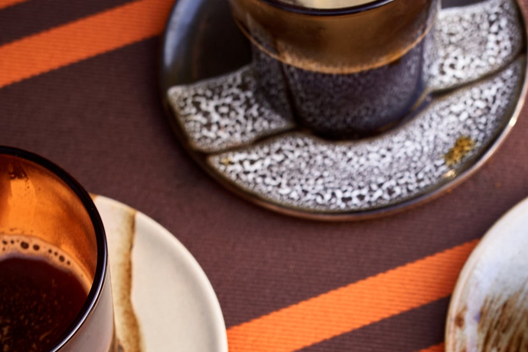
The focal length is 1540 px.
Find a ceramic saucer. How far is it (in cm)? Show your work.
Position in the image: (360, 164)
Endpoints: (171, 120), (525, 82)
Size in pixels = sqrt((525 - 171)**2 + (120 - 82)**2) = 356 px
Real size ~ 11.4 cm
Depth = focal length * real size / size in pixels = 1540 * 11.4 / 356 = 49.3 cm
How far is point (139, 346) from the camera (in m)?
0.465
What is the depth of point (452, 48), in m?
0.497
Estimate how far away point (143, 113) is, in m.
0.506
